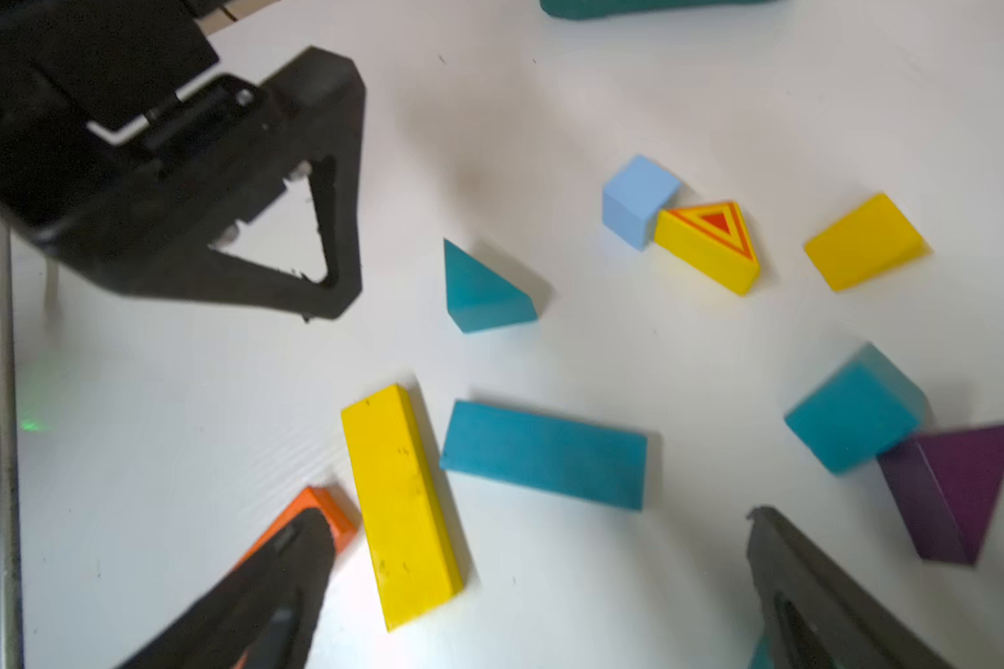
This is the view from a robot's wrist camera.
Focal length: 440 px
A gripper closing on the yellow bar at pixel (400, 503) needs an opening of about 3.4 centimetres.
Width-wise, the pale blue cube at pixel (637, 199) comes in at 3.0 centimetres.
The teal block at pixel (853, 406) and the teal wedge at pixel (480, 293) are 17.2 centimetres apart.
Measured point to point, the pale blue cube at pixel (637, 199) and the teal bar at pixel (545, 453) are 12.7 centimetres apart.
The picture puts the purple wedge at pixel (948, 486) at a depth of 16.2 centimetres.
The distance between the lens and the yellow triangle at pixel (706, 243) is 22.2 centimetres.
